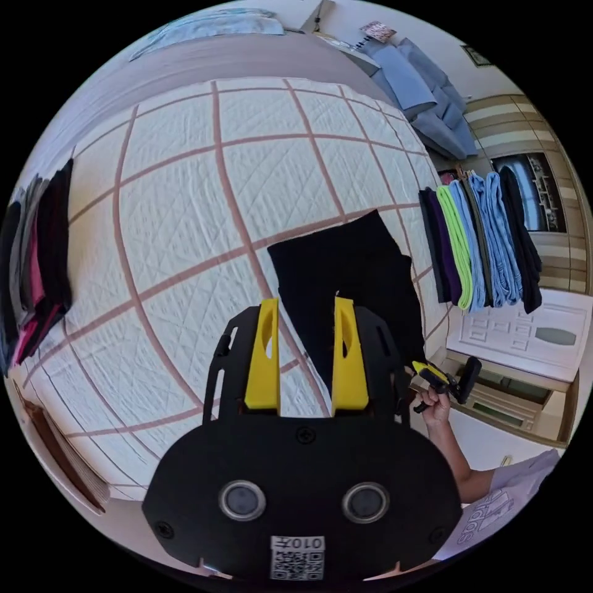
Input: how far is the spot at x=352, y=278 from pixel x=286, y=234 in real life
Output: ~126 millimeters
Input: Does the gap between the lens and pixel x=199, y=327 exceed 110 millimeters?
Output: yes
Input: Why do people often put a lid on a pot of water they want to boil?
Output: The lid traps heat, so the water boils faster.
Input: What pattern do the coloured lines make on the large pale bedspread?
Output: The lines cross to make a checked grid of large squares.
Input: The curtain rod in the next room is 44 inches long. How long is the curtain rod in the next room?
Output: 44 inches
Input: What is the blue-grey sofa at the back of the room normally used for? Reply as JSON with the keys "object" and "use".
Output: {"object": "sofa", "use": "sitting or lounging on"}
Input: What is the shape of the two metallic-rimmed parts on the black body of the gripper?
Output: They are round, like circles.
